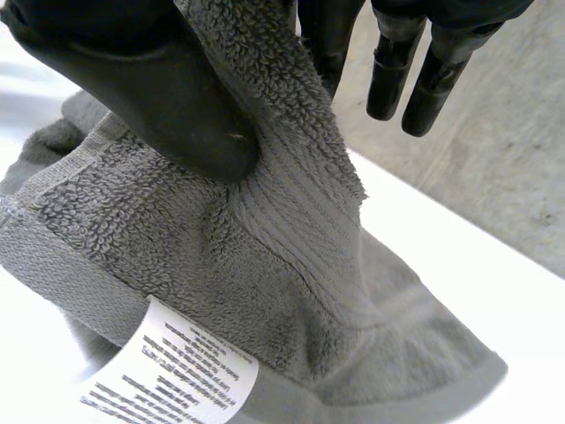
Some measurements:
What's the distance from my viewpoint to the spot at (560, 273)? [cm]
Answer: 57.9 cm
Hey, which is nearer the camera, the spot at (553, 271) or the spot at (365, 61)?
Answer: The spot at (553, 271)
The spot at (480, 299) vs the spot at (349, 141), which is nearer the lens?
Answer: The spot at (480, 299)
